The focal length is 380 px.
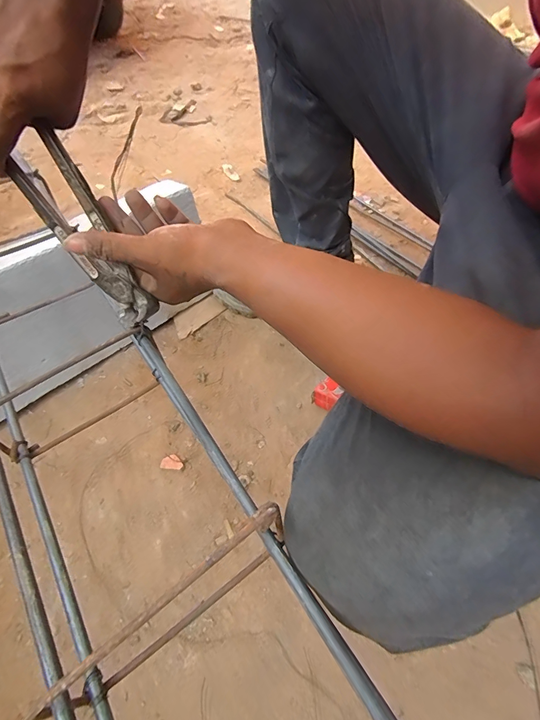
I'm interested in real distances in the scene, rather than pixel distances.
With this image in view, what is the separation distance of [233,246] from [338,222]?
1.075 ft

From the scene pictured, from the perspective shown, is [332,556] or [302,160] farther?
[302,160]

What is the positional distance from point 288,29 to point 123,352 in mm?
511

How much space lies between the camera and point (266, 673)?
1.263ft

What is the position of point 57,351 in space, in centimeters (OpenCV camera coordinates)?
(-33.5, -1.4, 59.1)

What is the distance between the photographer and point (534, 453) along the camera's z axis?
15.0 cm

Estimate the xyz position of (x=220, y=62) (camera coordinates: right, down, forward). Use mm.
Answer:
(-265, -1579, 1990)

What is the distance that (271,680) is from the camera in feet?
1.254

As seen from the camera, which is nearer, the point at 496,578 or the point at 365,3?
the point at 496,578

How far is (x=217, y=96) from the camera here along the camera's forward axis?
5.266ft

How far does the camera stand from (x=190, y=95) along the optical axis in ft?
5.215

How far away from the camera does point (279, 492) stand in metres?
0.486

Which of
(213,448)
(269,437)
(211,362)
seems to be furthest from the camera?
(211,362)

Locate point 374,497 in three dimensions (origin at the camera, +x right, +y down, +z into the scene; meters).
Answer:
(0.055, 0.072, 0.197)

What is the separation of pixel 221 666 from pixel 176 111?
171.6 cm

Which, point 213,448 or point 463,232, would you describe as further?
point 463,232

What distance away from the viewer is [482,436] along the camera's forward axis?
0.160m

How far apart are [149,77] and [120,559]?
81.72 inches

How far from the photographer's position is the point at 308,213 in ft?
1.709

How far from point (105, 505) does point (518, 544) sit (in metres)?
0.470

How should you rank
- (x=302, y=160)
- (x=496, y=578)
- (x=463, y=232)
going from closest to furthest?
(x=496, y=578), (x=463, y=232), (x=302, y=160)

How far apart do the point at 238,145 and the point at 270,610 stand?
50.71 inches

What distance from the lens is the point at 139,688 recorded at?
1.236 feet
